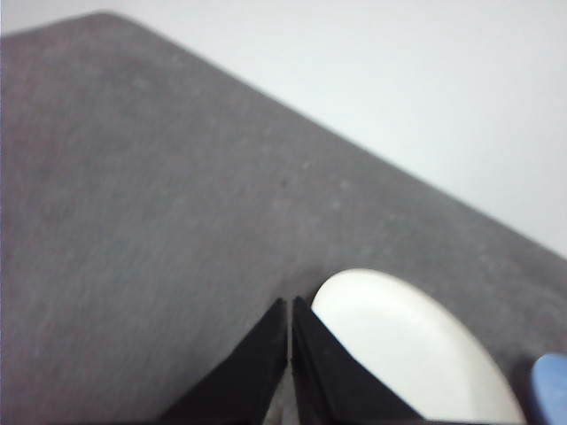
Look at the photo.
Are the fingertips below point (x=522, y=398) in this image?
no
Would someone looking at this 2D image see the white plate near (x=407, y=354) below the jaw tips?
yes
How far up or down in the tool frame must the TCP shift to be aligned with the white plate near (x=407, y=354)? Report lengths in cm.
down 17 centimeters
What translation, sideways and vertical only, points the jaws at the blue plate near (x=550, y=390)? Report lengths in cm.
right 27 centimeters, down 25 centimeters
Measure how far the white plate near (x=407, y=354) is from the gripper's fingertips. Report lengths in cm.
~27 centimeters
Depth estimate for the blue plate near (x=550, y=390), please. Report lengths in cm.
~42 centimeters
